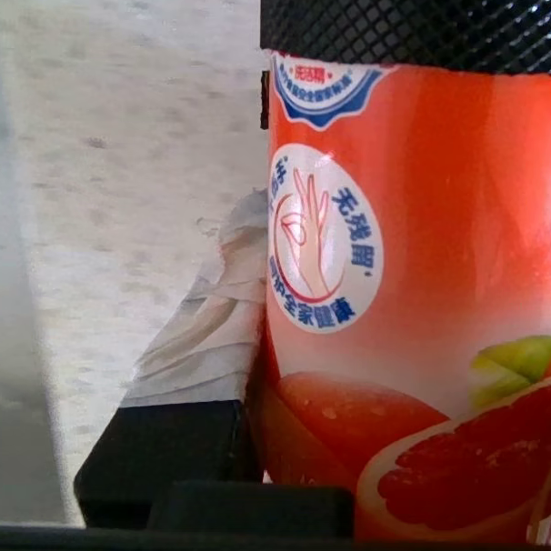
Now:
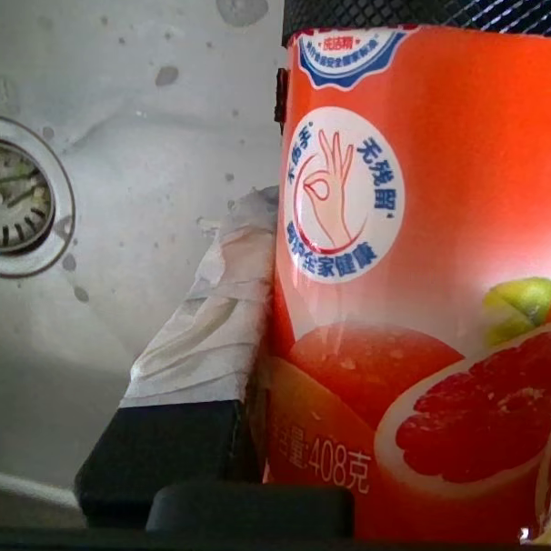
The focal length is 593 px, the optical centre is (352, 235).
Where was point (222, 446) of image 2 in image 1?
on the gripper
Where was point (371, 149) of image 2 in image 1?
moved
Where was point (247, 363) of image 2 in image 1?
on the gripper
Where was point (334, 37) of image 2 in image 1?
moved
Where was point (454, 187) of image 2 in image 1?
moved
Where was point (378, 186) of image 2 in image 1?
moved
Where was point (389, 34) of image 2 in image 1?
moved
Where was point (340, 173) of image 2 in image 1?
moved
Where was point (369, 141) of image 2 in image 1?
moved
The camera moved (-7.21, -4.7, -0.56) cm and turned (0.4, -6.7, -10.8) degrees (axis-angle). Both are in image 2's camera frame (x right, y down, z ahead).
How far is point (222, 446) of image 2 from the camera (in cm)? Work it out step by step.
In image 1: it moves with the camera, so can't triangulate
Depth by eye ~ 7.9 cm
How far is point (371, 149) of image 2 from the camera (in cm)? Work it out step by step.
In image 1: it moved, so can't triangulate
Depth by eye ~ 8.6 cm
